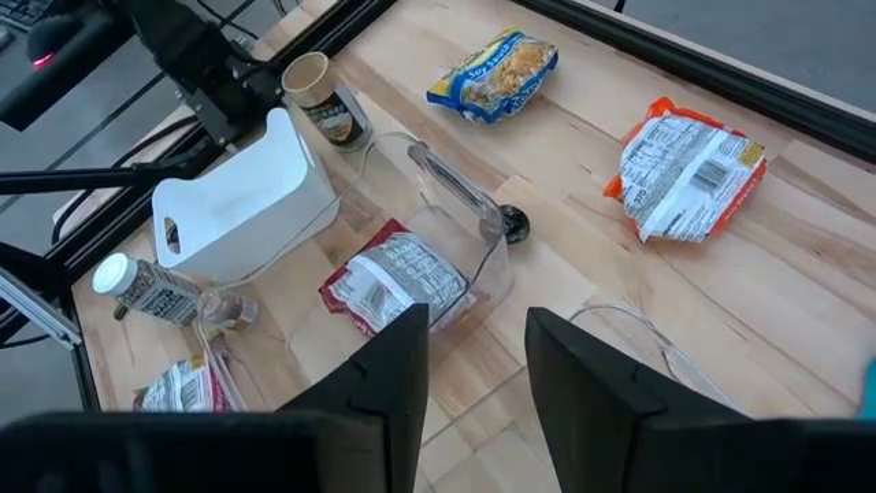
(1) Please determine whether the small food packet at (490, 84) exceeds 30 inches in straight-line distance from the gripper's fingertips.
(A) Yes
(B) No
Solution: B
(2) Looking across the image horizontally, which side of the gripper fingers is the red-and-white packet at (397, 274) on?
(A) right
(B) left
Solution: B
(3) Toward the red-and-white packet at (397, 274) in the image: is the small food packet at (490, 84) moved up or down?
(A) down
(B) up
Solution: A
